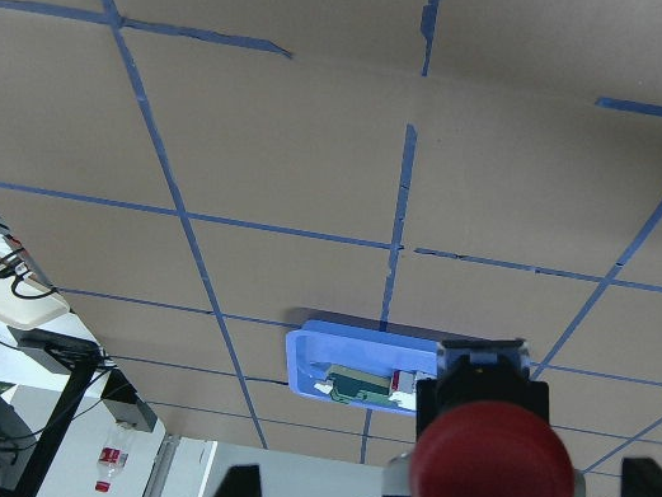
[request] Give a pixel on any cap, and its distance along the optical axis in centimetres. Format: JSON
[reply] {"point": [492, 465], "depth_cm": 13.8}
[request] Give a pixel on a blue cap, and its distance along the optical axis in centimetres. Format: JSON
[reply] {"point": null, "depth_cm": null}
